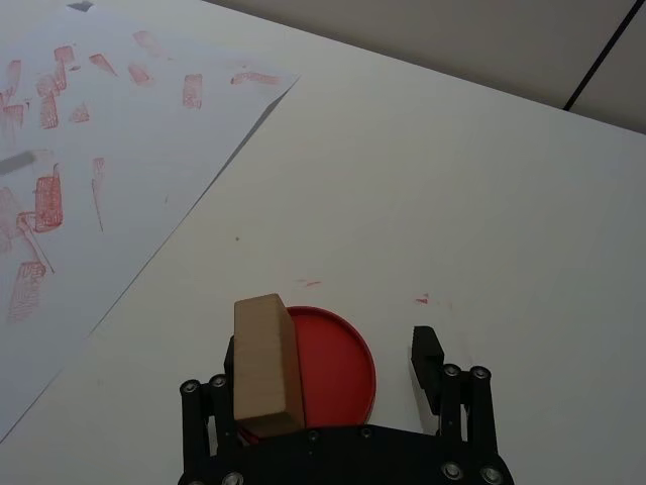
Operator: How far does pixel x=441, y=377 lie from the point of view of this shot? Answer in mm.
Robot: The camera is 151 millimetres from pixel x=441, y=377.
Operator: How far would I have to move to get from pixel x=478, y=28 to pixel x=20, y=314 in a straight line? Answer in mm.
Robot: Close to 368 millimetres.
Operator: Estimate the camera's range to pixel x=125, y=383. Answer in mm.
Robot: 173 millimetres.
Operator: For pixel x=153, y=204 and pixel x=20, y=314, whose distance to the camera is larger?
Robot: That's pixel x=153, y=204.
Operator: For the log: distance between pixel x=125, y=383 and pixel x=325, y=312? Answer in mm.
Robot: That's roughly 94 millimetres.
